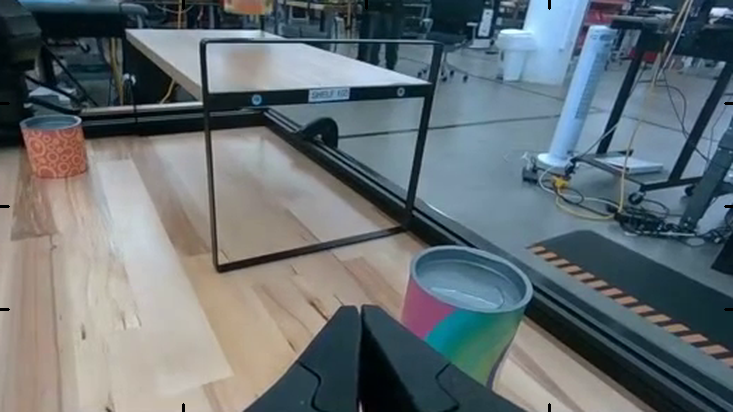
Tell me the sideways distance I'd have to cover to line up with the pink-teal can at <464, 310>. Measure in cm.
right by 6.0 cm
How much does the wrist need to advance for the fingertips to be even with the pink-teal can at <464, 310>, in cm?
10.2 cm
